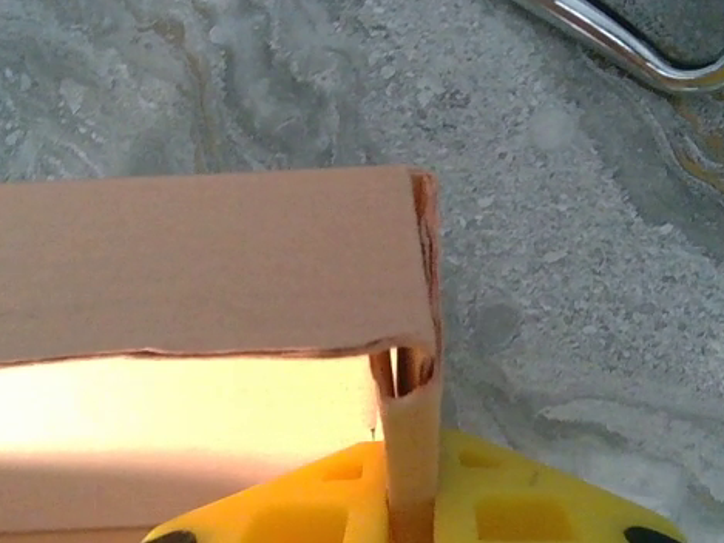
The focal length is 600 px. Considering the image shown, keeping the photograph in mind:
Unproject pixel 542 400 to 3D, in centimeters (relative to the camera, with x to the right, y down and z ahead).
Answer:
(4.5, 3.2, 15.0)

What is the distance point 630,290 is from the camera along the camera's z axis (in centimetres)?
15.0

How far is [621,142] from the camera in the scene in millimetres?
154

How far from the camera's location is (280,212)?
0.077 m

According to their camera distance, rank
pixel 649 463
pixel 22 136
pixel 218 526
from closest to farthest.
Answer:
pixel 218 526 → pixel 649 463 → pixel 22 136

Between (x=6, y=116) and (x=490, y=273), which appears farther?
(x=6, y=116)

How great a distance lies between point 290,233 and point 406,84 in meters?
0.104

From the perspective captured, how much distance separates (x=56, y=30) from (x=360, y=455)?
165 millimetres

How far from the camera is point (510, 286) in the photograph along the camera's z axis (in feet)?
0.507

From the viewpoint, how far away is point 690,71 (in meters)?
0.142

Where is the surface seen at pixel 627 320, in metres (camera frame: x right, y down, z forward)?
(0.067, 0.012, 0.149)

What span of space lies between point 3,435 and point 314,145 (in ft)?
0.322

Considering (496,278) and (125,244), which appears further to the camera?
(496,278)

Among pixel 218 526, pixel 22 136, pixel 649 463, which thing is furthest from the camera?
pixel 22 136

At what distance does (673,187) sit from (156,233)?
0.132 m

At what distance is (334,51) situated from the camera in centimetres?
16.8

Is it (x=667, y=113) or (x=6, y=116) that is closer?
(x=667, y=113)

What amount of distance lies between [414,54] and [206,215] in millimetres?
108

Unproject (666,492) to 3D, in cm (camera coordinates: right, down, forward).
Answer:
(7.4, 5.4, 14.4)

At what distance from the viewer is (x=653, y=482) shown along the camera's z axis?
0.474 ft

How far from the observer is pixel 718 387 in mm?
144

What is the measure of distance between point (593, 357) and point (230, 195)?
108 millimetres

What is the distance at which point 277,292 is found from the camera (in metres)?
0.067
